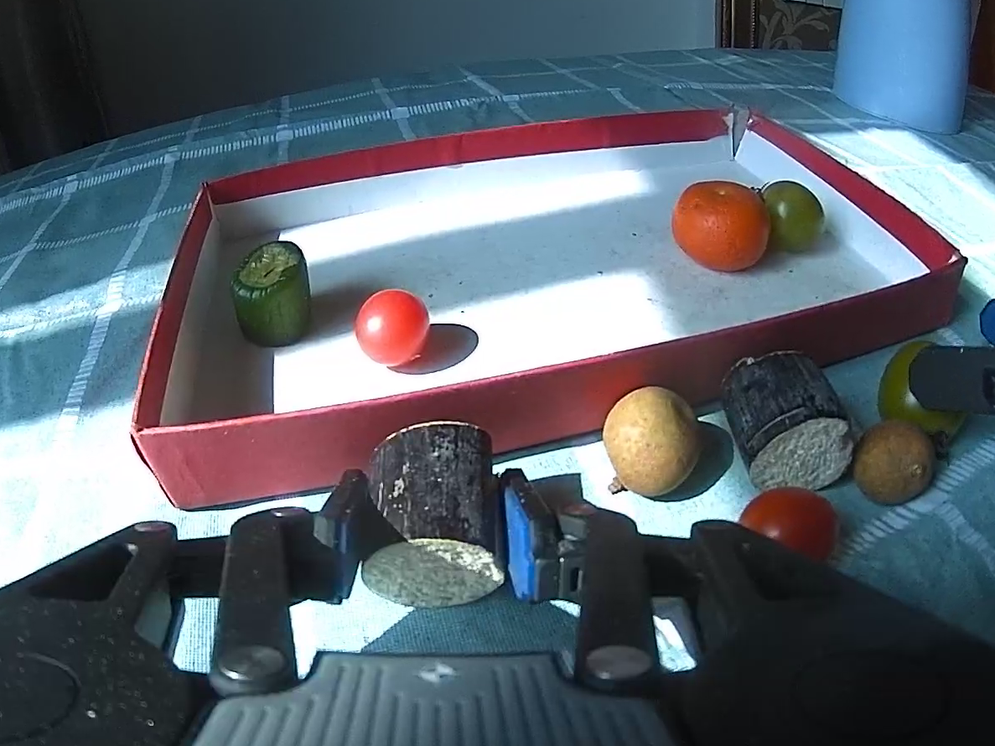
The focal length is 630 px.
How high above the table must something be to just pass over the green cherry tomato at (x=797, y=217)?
It reaches 2.9 centimetres.
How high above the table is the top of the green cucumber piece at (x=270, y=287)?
Its top is 3.1 centimetres up.
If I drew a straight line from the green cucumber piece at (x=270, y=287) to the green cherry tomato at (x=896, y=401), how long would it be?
That's roughly 22.3 centimetres.
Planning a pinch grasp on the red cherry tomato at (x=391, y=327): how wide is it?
Roughly 2.5 centimetres.
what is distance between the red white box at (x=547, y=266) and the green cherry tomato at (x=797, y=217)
My estimate is 12.3 centimetres.
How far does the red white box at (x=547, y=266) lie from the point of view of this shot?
Close to 27.1 centimetres.
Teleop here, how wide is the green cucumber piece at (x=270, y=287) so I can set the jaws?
I'd say 2.9 centimetres.
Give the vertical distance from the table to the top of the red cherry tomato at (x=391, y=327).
Its top is 2.5 centimetres up.
